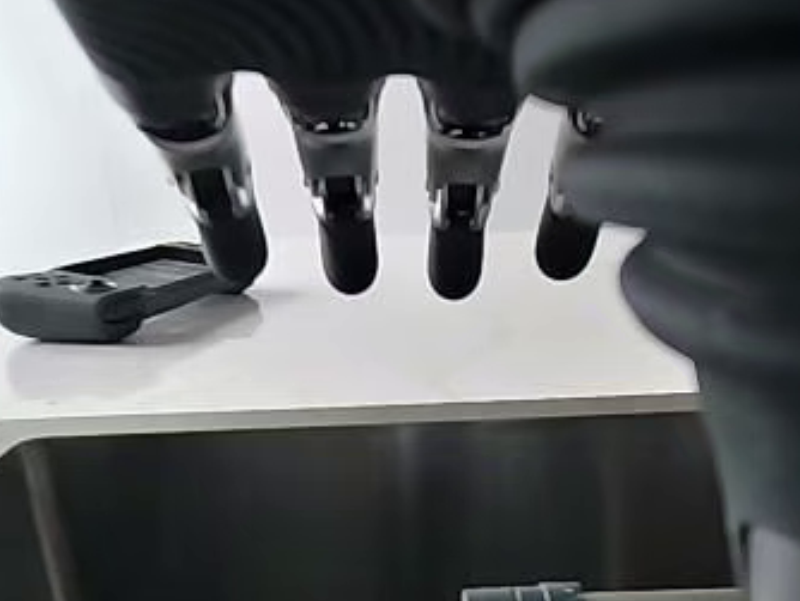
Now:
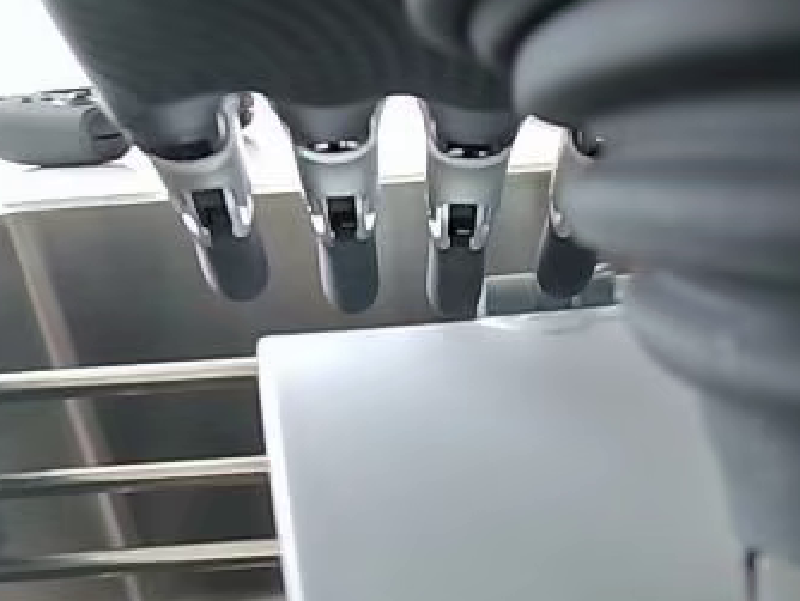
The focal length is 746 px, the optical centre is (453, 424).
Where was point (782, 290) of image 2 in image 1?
on the gripper
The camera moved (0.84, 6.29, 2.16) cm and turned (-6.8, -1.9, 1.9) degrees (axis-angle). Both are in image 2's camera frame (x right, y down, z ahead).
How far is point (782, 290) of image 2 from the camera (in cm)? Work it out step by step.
Same point in image 1: it moves with the camera, so can't triangulate
Depth by eye: about 5.6 cm
